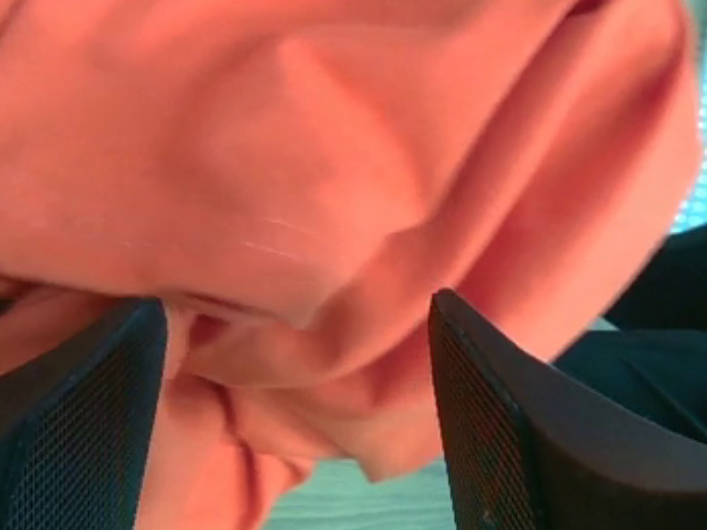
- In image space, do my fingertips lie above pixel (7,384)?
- Yes.
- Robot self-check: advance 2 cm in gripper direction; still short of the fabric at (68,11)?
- Yes.
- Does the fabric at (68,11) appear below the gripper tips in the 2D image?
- No.
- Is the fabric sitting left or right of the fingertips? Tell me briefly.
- Left!
